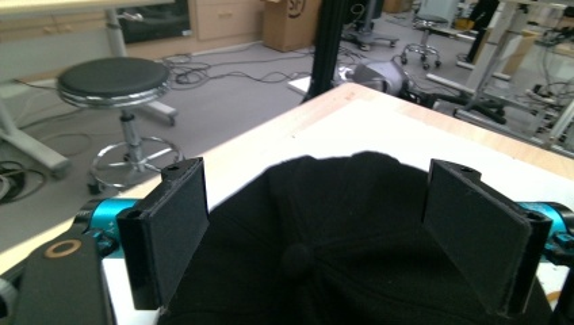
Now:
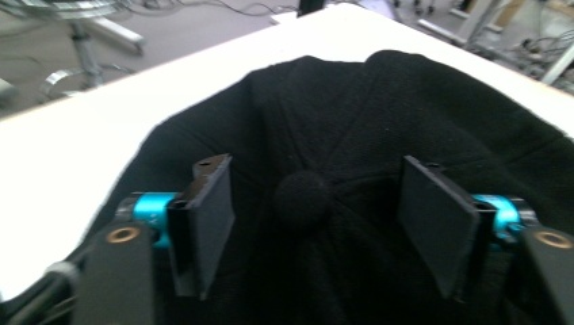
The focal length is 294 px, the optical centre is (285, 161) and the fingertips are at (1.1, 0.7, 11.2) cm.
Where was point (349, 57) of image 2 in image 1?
[343, 150]
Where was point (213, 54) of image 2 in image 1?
[239, 143]
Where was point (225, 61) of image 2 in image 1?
[249, 149]
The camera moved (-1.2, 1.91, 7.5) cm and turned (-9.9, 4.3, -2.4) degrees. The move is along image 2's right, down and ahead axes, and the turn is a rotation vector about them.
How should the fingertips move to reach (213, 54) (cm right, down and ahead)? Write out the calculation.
In image 1: (239, 143)
Lens distortion: small
Corrected for the turn = (239, 143) rotated by (9.9, -4.3, 2.4) degrees = (216, 88)
Shift in y = 88 - 54 = 34 px
Pixels from centre = 88 - 161 = -73 px
Depth = (focal length · move down - pixels from centre · move ahead) / shift = (294 · 1.91 - (-73) · 7.5) / 34 = (561.54 - (-547.5)) / 34 = 1109.04 / 34 = 32.6 cm
Right of the camera = (x - centre x) · depth / focal length = (213 - 285) · 32.6 / 294 = -8.0 cm
Down from the camera = (y - centre y) · depth / focal length = (54 - 161) · 32.6 / 294 = -11.9 cm
From the fingertips = (right, down, depth) - fingertips = (-8.0, -11.9, 32.6) - (1.1, 0.7, 11.2) = (-9.1, -12.6, 21.4) cm
Would the fingertips close on that exact spot? no
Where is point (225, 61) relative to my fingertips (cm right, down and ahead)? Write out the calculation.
In image 1: (249, 149)
Lens distortion: small
Corrected for the turn = (249, 149) rotated by (9.9, -4.3, 2.4) degrees = (227, 95)
Shift in y = 95 - 61 = 34 px
Pixels from centre = 95 - 161 = -66 px
Depth = (focal length · move down - pixels from centre · move ahead) / shift = (294 · 1.91 - (-66) · 7.5) / 34 = (561.54 - (-495)) / 34 = 1056.54 / 34 = 31.1 cm
Right of the camera = (x - centre x) · depth / focal length = (225 - 285) · 31.1 / 294 = -6.3 cm
Down from the camera = (y - centre y) · depth / focal length = (61 - 161) · 31.1 / 294 = -10.6 cm
From the fingertips = (right, down, depth) - fingertips = (-6.3, -10.6, 31.1) - (1.1, 0.7, 11.2) = (-7.4, -11.3, 19.9) cm
Would the fingertips close on that exact spot? no
